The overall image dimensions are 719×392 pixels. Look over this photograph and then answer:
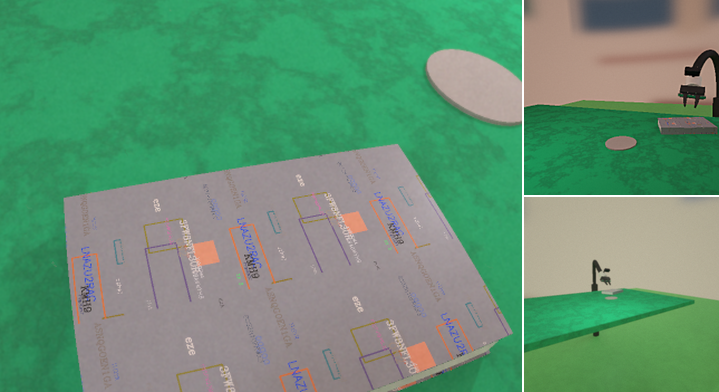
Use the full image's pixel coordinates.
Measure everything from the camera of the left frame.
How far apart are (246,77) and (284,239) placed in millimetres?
164

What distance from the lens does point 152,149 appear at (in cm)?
29.0

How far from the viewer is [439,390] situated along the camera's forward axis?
20.5 cm

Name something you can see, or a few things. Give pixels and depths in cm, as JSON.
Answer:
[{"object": "book", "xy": [267, 296], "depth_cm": 20.5}, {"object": "coaster", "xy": [480, 87], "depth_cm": 36.9}]

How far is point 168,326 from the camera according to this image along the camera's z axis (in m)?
0.191

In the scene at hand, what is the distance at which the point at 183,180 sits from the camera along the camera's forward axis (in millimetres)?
243

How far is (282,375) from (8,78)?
29.6 centimetres

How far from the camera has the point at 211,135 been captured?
30.2cm

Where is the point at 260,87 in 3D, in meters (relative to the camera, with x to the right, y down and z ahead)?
(-0.001, -0.078, 0.340)

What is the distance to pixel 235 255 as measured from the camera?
217 mm

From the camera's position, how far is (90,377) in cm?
17.3

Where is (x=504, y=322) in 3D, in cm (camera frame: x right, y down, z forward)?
(11.6, 6.0, 20.4)

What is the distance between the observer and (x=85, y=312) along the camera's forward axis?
0.191m

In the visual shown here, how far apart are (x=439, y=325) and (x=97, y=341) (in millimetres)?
148
